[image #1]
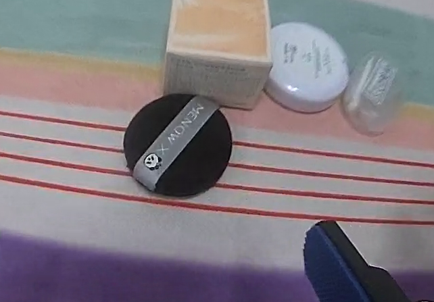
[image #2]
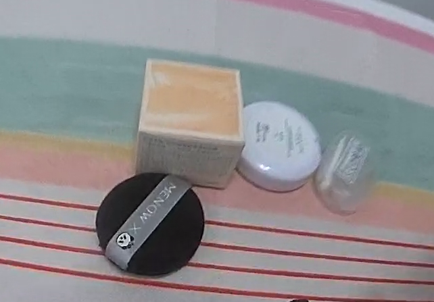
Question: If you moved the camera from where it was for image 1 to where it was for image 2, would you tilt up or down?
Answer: Up.

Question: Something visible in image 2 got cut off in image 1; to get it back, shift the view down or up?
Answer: Up.

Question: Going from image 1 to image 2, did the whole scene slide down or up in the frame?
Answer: Down.

